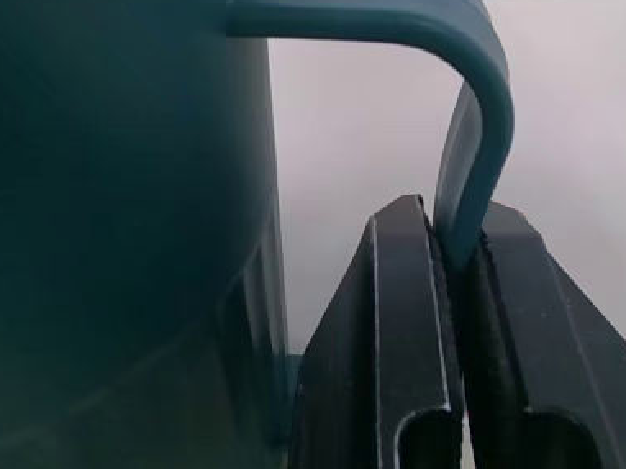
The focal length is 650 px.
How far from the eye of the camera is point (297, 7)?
0.061 m

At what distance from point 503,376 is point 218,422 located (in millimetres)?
43

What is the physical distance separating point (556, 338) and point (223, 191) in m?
0.037

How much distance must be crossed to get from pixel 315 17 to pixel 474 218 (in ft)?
0.093

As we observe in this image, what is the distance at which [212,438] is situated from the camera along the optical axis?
9.1 cm

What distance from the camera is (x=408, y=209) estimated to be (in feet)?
0.265

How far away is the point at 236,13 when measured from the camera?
2.46 inches

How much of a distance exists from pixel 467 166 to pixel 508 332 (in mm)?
18

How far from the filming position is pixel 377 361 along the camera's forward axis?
6.1 centimetres

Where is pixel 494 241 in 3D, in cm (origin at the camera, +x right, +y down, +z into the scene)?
(2.1, 0.1, 7.3)

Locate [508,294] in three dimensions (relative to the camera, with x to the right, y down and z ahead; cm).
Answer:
(2.0, 0.6, 6.6)

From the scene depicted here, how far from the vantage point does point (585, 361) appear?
60 mm

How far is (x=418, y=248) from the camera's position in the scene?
73 millimetres

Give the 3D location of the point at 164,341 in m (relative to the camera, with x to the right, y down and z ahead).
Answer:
(-0.016, 0.012, 0.075)

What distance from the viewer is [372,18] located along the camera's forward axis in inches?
2.39

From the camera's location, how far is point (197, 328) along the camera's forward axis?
7.7 centimetres

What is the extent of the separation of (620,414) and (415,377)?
19mm
